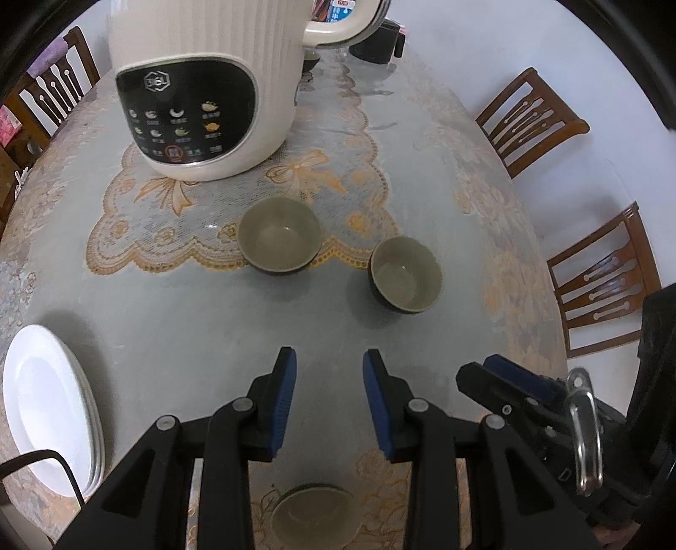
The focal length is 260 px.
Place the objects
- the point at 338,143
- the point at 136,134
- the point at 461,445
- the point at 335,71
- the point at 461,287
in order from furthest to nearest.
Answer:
the point at 335,71, the point at 338,143, the point at 461,287, the point at 136,134, the point at 461,445

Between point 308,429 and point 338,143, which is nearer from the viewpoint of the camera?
point 308,429

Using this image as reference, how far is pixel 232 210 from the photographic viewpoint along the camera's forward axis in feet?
0.67

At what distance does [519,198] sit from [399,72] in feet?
1.15

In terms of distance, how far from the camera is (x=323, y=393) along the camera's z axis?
17.3cm

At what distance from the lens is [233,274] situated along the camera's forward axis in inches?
7.38

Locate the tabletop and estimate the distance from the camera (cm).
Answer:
(178, 322), 16.7 cm

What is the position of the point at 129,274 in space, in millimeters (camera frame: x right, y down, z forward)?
(-163, -11, 168)

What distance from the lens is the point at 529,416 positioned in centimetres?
8.0

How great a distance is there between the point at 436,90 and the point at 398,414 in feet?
1.94

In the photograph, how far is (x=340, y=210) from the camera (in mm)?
226

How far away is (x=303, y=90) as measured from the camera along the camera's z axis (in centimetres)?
28.8

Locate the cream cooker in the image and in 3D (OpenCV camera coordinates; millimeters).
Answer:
(203, 85), at (-75, -123, 107)

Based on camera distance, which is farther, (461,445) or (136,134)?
(136,134)

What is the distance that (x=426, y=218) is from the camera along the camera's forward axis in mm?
245

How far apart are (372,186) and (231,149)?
14.1 centimetres

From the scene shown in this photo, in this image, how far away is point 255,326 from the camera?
179 mm

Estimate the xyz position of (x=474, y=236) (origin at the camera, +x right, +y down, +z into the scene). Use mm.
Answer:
(166, -59, 255)

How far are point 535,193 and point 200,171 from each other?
3.632ft

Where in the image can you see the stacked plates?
[47, 419]
